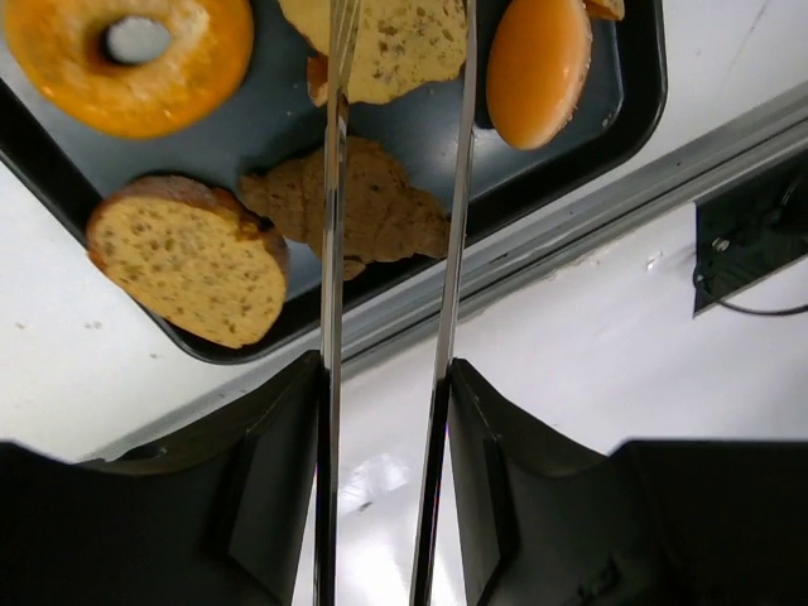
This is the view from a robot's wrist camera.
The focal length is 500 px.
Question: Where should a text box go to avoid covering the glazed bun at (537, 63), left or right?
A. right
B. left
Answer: B

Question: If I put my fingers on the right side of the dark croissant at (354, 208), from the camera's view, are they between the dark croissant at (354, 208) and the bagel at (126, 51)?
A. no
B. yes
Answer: A

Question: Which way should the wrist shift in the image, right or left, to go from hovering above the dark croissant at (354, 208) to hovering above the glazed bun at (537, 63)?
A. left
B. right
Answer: B

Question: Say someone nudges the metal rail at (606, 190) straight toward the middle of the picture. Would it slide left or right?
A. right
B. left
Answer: B

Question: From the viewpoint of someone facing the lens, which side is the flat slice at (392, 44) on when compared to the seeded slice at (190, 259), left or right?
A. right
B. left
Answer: B

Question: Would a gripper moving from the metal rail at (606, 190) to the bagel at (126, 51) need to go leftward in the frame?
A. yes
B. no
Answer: A

